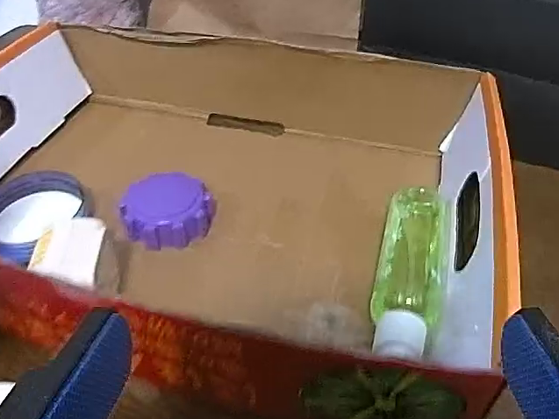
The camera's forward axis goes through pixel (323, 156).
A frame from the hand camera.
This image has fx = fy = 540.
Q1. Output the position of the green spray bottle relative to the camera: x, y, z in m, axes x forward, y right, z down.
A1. (0.249, 0.042, 0.047)

